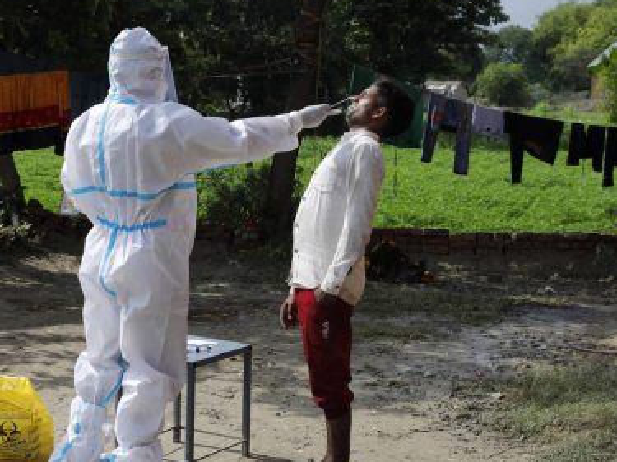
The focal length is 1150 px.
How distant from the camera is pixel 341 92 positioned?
24366 millimetres

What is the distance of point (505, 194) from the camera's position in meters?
16.4

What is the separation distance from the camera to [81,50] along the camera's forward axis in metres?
12.6

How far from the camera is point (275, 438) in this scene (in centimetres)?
599

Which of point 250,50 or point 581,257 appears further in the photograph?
point 250,50

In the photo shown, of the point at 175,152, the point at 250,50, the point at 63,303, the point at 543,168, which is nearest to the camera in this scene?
the point at 175,152

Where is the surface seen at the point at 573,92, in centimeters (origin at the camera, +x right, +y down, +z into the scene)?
(1128, -589, 4929)

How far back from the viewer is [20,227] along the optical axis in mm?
12254

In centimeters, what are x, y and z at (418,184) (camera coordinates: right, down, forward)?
(168, -70, 1759)

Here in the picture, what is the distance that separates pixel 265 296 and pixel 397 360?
2.98 meters

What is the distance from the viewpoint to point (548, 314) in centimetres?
1011

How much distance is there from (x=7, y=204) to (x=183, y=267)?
8.24m

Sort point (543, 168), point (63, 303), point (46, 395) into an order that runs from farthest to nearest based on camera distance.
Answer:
point (543, 168), point (63, 303), point (46, 395)

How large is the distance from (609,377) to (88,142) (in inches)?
149

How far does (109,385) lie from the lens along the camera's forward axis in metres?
4.96

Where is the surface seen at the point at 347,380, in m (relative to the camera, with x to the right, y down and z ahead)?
(0.17, 0.64, 4.92)

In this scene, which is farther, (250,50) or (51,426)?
(250,50)

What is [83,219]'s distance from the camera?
13013mm

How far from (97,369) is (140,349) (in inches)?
11.2

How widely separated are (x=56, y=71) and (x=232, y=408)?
21.6ft

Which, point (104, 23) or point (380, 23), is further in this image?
point (380, 23)

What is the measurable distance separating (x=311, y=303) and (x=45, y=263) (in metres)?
7.59

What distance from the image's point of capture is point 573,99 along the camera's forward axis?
44.4 meters
